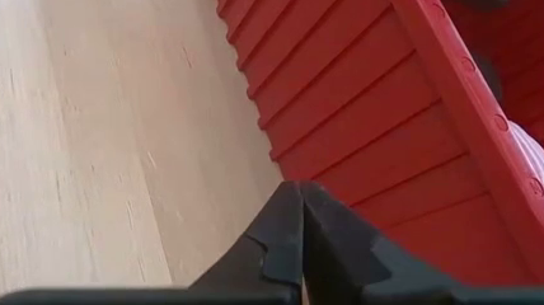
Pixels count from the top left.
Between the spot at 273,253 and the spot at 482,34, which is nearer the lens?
The spot at 273,253.
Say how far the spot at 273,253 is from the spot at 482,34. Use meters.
0.629 m.
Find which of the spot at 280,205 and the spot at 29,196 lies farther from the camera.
The spot at 29,196.
